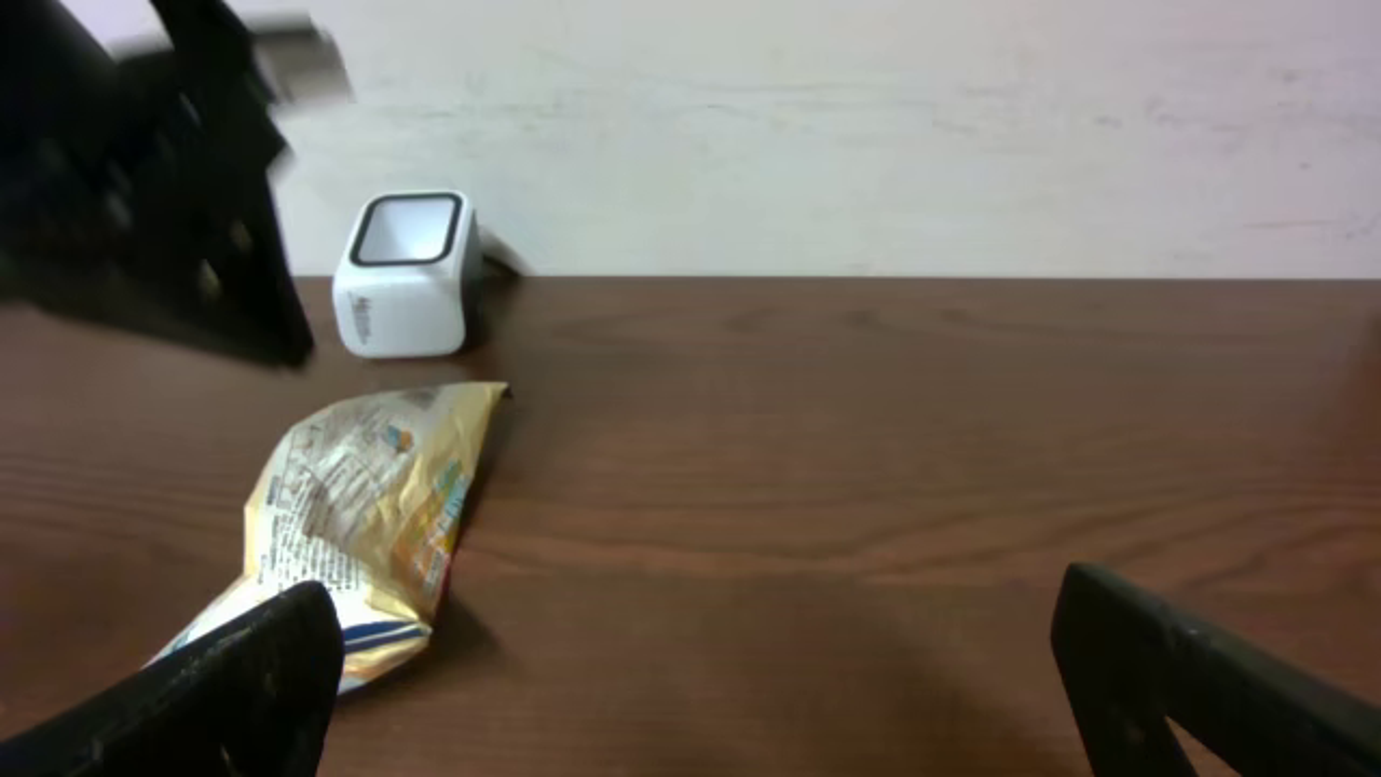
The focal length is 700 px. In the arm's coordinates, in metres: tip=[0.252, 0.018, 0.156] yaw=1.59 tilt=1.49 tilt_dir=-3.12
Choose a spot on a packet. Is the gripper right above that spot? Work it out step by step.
Packet: pixel (352, 508)
Where the gripper would land: below the image
Offset right in the image ≈ -0.150 m
Offset up in the image ≈ 0.170 m
Image right, in the arm's axes = (cos(yaw), sin(yaw)) = (cos(1.59), sin(1.59)) = (-0.019, 1.000)
Image up, in the arm's axes = (-sin(yaw), cos(yaw)) = (-1.000, -0.019)
Move = offset right × image right + offset up × image up = -0.150 × (-0.019, 1.000) + 0.170 × (-1.000, -0.019) = (-0.167, -0.153) m
Target = tip + move = (0.252, 0.018) + (-0.167, -0.153) = (0.085, -0.135) m
Distance to move = √((-0.167)² + (-0.153)²) = 0.226 m
Lined up (within 0.02 m)? 0.226 ≥ 0.02, so no
